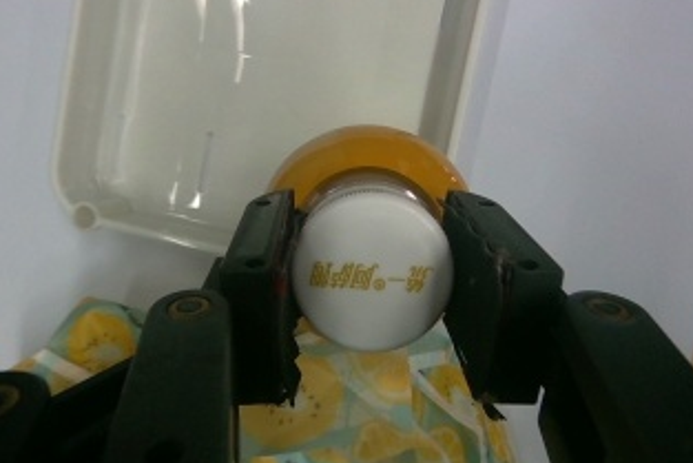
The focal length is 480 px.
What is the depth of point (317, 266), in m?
0.092
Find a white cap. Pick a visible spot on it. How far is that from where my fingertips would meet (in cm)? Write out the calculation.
Where the fingertips would meet: pixel (366, 247), depth ≈ 11.4 cm
White cap: pixel (373, 260), depth ≈ 9.1 cm
Forward = object depth - fingertip depth = 9.1 - 11.4 = -2.3 cm
Right of the fingertips ≈ -0.1 cm
Down from the fingertips ≈ 0.1 cm
Distance = sqrt(forward^2 + right^2 + down^2) = sqrt((-2.3)^2 + (-0.1)^2 + 0.1^2) = 2.3 cm
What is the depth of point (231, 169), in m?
0.280
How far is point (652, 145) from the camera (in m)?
0.263
